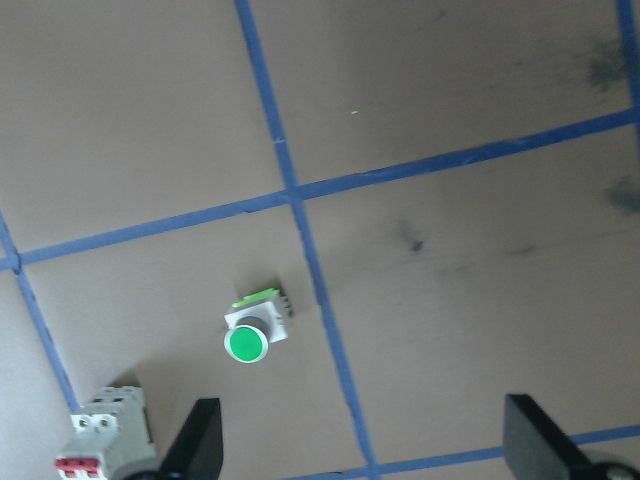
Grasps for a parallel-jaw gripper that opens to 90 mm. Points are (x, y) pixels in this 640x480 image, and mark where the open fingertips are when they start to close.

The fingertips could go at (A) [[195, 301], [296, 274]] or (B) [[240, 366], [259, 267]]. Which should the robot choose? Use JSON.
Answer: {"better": "B", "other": "slips"}

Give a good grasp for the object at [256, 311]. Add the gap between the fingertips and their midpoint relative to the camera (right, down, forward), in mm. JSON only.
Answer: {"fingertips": [[242, 286], [265, 361]], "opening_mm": 59, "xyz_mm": [-51, 62, 329]}

